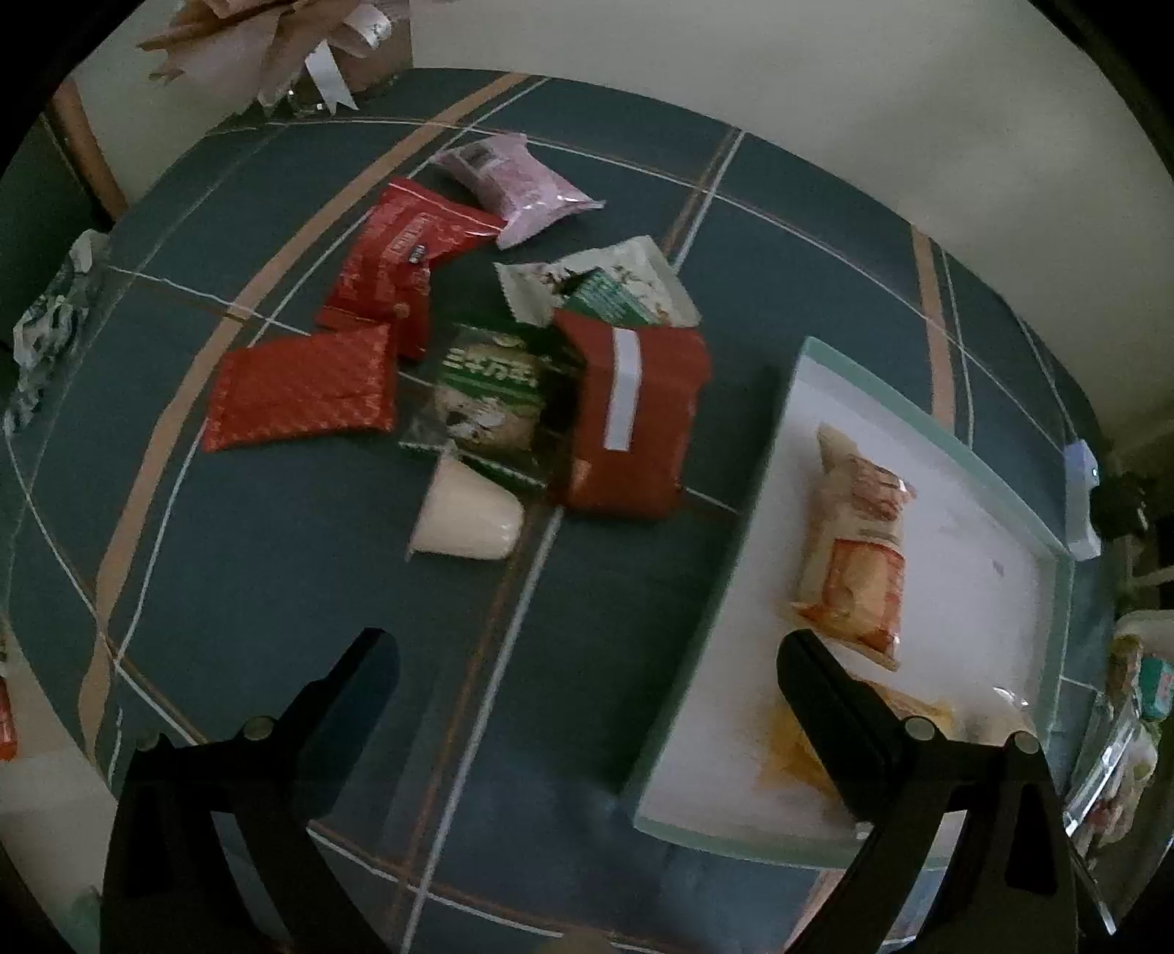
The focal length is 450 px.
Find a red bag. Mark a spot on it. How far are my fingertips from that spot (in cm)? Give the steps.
Where the fingertips would meet: pixel (583, 621), depth ≈ 13.1 cm
Red bag: pixel (642, 382), depth ≈ 14.4 cm
Forward = object depth − fingertip depth = 14.4 − 13.1 = 1.3 cm
Right of the fingertips ≈ 1.9 cm
Down from the fingertips ≈ -7.5 cm
Total distance = √(forward² + right² + down²) = √(1.3² + 1.9² + (-7.5)²) = 7.8 cm
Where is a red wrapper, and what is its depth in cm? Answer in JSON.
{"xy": [413, 230], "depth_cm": 16.8}
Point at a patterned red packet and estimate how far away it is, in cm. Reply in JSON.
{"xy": [291, 385], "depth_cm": 17.7}
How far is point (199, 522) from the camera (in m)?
0.164
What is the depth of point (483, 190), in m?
0.206
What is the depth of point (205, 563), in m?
0.160
